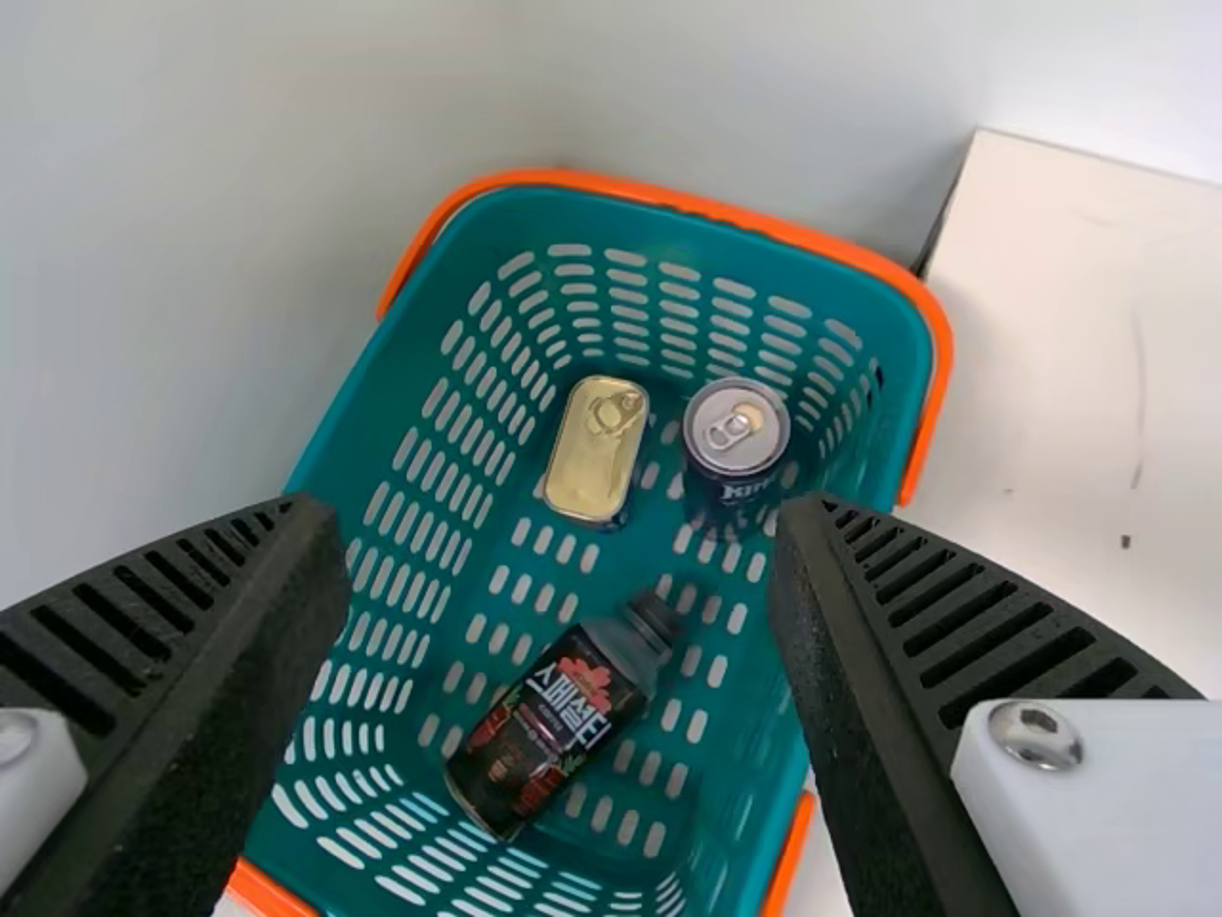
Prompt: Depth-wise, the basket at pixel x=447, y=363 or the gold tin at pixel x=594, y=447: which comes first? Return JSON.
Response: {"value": "basket"}

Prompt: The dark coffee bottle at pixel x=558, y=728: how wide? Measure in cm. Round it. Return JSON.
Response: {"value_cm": 6}

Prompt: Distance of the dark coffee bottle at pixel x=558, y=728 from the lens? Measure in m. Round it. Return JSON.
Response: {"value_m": 0.42}

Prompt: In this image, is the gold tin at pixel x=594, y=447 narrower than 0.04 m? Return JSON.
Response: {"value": false}

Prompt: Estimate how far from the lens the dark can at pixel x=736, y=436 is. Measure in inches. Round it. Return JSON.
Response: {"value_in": 15}

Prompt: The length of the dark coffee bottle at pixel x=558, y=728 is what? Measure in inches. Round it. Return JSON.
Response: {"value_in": 6}

